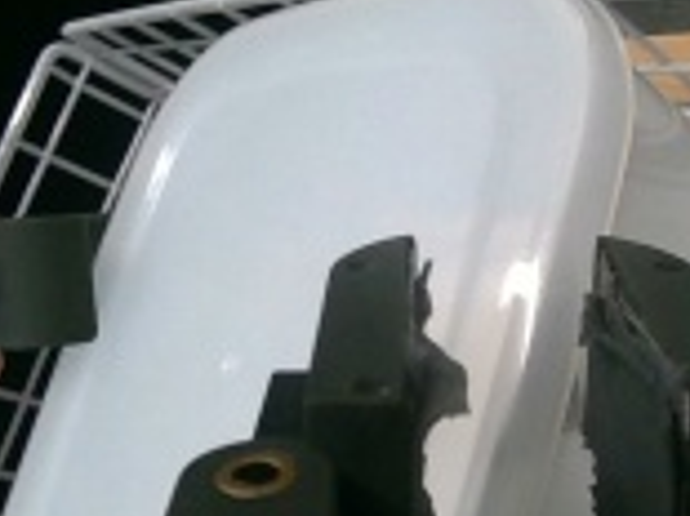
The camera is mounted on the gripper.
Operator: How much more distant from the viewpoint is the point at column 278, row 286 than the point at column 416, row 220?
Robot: 23 mm.
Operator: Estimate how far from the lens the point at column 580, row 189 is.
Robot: 109 mm.
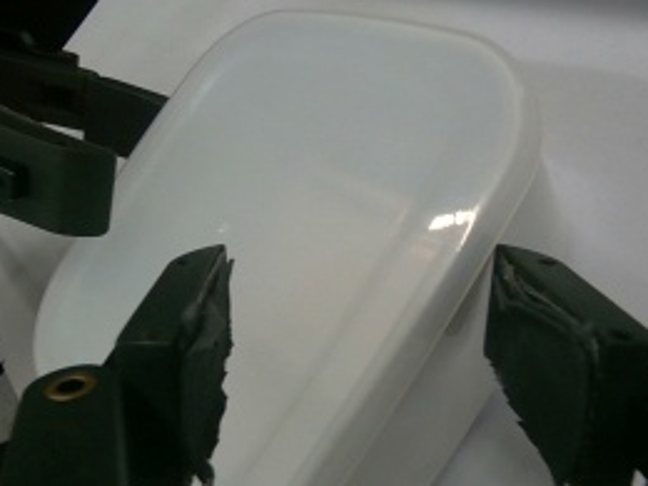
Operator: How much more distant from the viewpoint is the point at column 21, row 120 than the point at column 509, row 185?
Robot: 30 mm.
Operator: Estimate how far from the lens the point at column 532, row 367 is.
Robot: 82 mm.
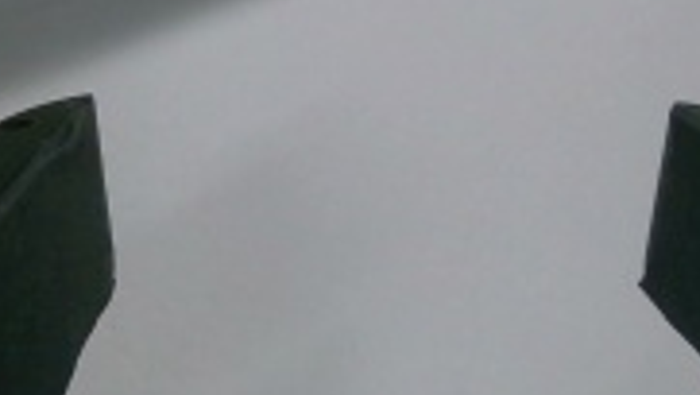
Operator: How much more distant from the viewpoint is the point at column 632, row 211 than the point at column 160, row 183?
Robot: 37 mm.
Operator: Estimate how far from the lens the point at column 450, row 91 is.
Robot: 239 mm.
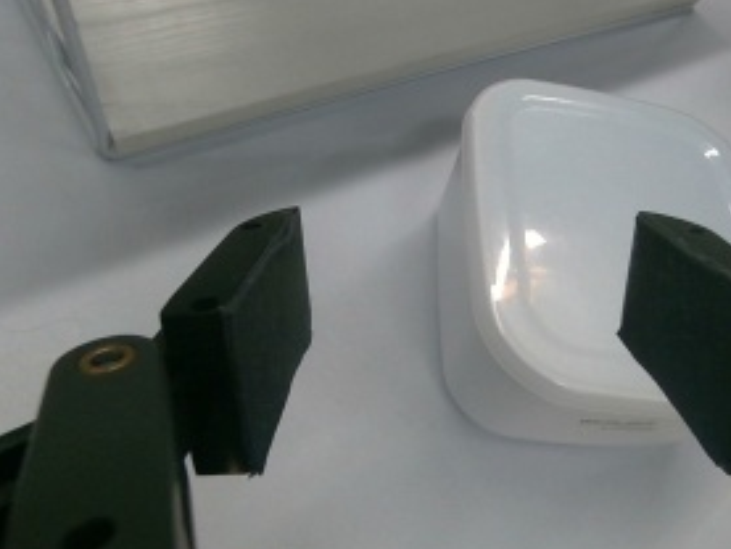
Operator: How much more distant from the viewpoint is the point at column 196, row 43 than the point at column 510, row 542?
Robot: 72 mm.
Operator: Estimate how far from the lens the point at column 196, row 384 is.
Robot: 80 mm.
